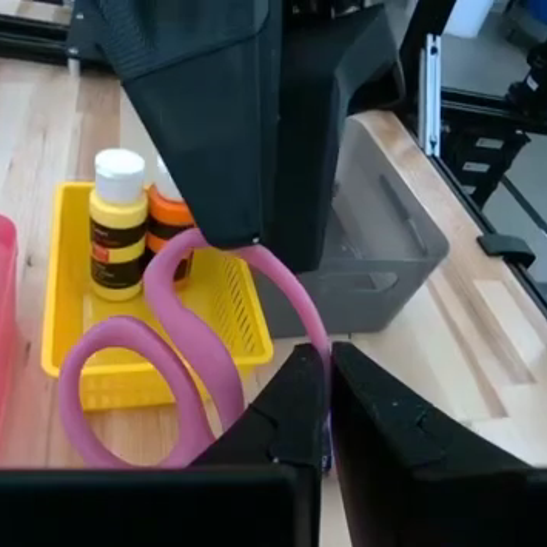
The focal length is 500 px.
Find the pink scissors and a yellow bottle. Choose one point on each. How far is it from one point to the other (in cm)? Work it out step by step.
Pink scissors: pixel (124, 332), depth: about 13.4 cm
Yellow bottle: pixel (117, 199), depth: about 28.5 cm
Offset in the image plane: about 8.0 cm
Depth offset = 28.5 - 13.4 = 15.1 cm
Distance = sqrt(offset in the image plane^2 + depth offset^2) = sqrt(8.0^2 + 15.1^2) = 17.1 cm
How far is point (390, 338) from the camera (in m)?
0.380
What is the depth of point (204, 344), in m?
0.111
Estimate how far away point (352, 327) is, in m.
0.367
